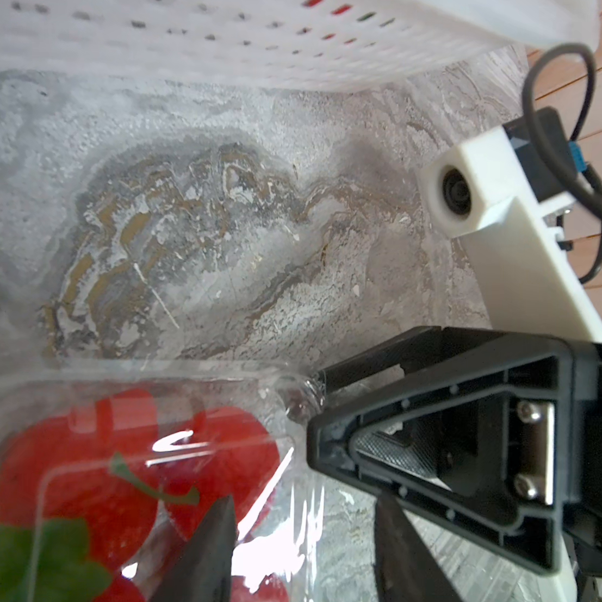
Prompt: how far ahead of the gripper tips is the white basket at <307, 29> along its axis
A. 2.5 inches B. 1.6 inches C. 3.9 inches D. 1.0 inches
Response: A

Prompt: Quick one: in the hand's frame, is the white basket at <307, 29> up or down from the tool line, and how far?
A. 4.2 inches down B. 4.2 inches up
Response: B

